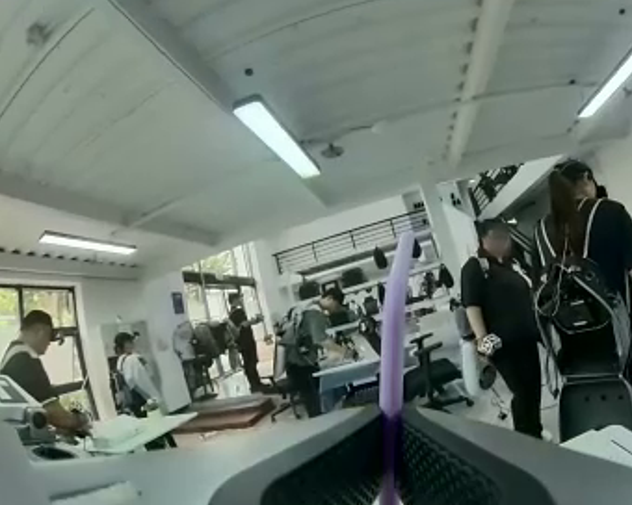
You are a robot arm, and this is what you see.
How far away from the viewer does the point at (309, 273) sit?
About 3.908 meters.
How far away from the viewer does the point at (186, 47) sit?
About 1.542 meters.
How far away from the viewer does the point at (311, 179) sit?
About 3.631 meters.
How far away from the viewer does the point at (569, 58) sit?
About 1.666 meters.
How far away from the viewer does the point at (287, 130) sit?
About 2.073 meters.
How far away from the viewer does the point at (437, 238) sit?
About 3.269 meters.
